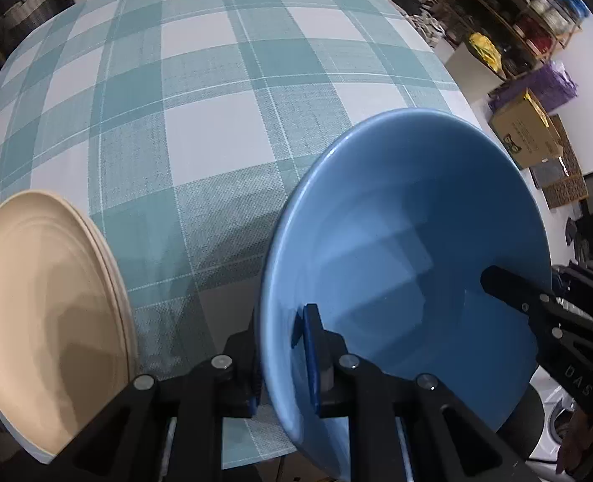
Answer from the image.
For this image, is the checked tablecloth at [212, 106] less than 100 millimetres away from the camera?
A. No
B. Yes
A.

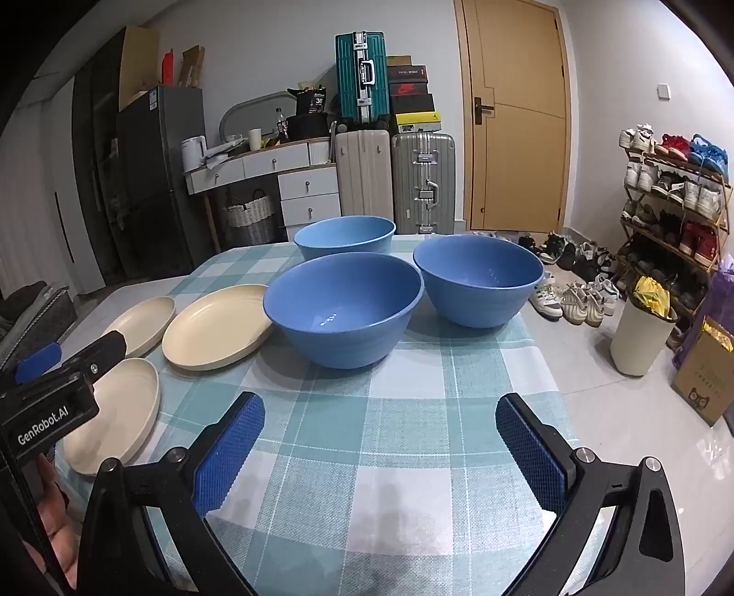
For this image, is the spot at [560, 199] less than 4000 millimetres away from the camera?
A. No
B. Yes
B.

